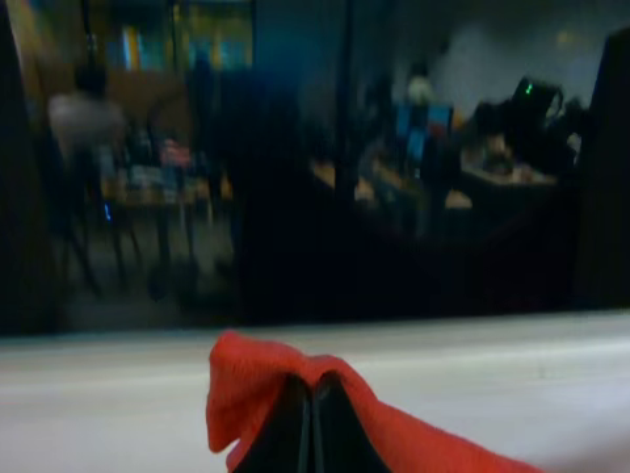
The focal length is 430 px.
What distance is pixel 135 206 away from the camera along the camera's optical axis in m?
0.369

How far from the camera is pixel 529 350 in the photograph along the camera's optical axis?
395 millimetres

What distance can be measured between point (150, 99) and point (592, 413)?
50.2 centimetres

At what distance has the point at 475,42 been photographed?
374 mm

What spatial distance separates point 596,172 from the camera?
426mm

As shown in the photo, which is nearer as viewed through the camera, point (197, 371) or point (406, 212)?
point (197, 371)

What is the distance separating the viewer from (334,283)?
41.5cm

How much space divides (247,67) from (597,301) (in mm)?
435

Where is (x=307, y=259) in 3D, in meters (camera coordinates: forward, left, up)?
(0.405, 0.007, -0.022)

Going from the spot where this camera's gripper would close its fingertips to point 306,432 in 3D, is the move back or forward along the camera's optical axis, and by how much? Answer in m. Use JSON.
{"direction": "back", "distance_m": 0.029}

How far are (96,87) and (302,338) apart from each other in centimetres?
27.5

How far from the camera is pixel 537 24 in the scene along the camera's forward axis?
0.377m

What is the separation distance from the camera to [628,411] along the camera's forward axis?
1.374ft

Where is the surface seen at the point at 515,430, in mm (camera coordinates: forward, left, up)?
(406, -193, -187)

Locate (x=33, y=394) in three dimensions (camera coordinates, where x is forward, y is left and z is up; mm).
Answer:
(334, 222, -125)

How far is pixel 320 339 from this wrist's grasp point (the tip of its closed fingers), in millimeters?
310

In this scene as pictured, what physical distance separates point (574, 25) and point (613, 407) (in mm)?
367

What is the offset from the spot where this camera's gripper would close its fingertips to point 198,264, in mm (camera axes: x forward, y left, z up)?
(295, 106, 8)

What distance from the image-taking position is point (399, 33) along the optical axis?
36.2 centimetres

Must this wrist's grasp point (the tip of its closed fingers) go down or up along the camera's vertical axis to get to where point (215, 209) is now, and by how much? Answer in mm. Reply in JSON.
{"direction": "up", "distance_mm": 58}

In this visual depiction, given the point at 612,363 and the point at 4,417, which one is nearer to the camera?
the point at 4,417

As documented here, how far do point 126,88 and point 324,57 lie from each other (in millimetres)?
164

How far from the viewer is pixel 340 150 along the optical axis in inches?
15.02

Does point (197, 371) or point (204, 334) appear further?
point (204, 334)

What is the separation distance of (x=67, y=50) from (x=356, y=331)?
1.117 feet
